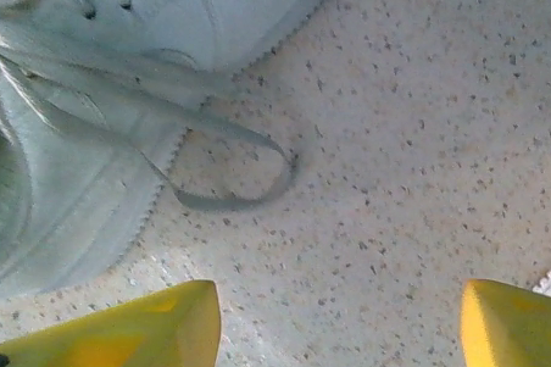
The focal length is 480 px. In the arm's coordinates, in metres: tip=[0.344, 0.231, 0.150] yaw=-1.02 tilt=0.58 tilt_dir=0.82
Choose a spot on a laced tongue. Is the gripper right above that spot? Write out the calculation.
Laced tongue: at (31, 55)
Spot straight below the gripper: (387, 226)
Gap right in the image ≈ -0.102 m
Gap up in the image ≈ 0.063 m
Image right, in the arm's axes = (cos(yaw), sin(yaw)) = (cos(-1.02), sin(-1.02)) = (0.523, -0.852)
Image up, in the arm's axes = (-sin(yaw), cos(yaw)) = (0.852, 0.523)
Move = gap right · image right + gap up · image up = -0.102 · (0.523, -0.852) + 0.063 · (0.852, 0.523) = (0.000, 0.120) m
Target = tip + move = (0.344, 0.231) + (0.000, 0.120) = (0.344, 0.351) m
Distance to move = √(0.000² + 0.120²) = 0.120 m
Lined up (within 0.02 m)? 0.120 ≥ 0.02, so no
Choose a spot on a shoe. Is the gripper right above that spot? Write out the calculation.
Shoe: at (82, 82)
Spot straight below the gripper: (387, 226)
Gap right in the image ≈ -0.095 m
Gap up in the image ≈ 0.057 m
Image right, in the arm's axes = (cos(yaw), sin(yaw)) = (cos(-1.02), sin(-1.02)) = (0.523, -0.852)
Image up, in the arm's axes = (-sin(yaw), cos(yaw)) = (0.852, 0.523)
Move = gap right · image right + gap up · image up = -0.095 · (0.523, -0.852) + 0.057 · (0.852, 0.523) = (-0.001, 0.111) m
Target = tip + move = (0.344, 0.231) + (-0.001, 0.111) = (0.343, 0.342) m
Distance to move = √((-0.001)² + 0.111²) = 0.111 m
Lined up (within 0.02 m)? 0.111 ≥ 0.02, so no
